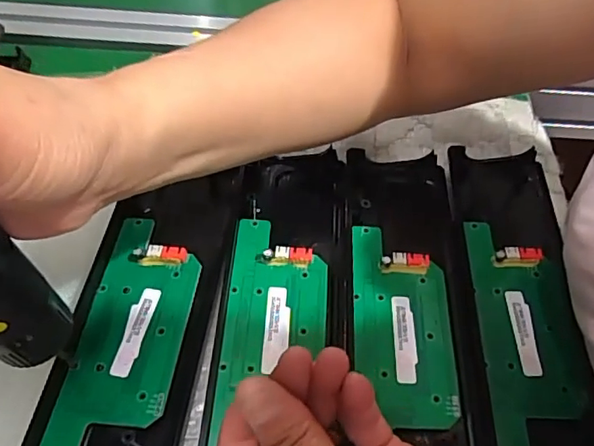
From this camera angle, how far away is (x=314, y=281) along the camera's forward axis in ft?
0.977

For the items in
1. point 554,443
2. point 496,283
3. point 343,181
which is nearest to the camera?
point 554,443

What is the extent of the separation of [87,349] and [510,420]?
221 mm

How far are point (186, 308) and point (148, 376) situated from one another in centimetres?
4.0

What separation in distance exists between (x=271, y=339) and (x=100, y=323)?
9.2 cm

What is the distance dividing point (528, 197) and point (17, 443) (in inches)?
12.74

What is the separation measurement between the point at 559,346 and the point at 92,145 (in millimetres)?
254

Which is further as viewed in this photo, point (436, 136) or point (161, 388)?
point (436, 136)

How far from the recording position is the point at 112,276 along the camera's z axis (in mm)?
297

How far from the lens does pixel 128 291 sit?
0.956 feet

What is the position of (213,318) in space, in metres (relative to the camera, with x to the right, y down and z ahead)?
(-0.047, 0.054, 0.295)

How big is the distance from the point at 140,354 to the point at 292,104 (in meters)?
0.149

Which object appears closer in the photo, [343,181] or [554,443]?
[554,443]

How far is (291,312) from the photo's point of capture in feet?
0.938

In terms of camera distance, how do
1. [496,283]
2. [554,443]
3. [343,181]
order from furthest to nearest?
[343,181], [496,283], [554,443]

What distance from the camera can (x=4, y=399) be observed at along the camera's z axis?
10.48 inches

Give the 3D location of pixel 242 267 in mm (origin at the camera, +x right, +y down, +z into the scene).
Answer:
(-31, 26, 300)

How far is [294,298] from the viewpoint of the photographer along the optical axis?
0.955ft

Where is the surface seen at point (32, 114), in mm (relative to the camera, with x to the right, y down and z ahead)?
(-72, -29, 144)

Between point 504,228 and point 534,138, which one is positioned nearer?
point 504,228

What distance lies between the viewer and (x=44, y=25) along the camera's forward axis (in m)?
0.433

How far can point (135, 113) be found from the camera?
0.598 ft

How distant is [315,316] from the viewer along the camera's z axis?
285mm
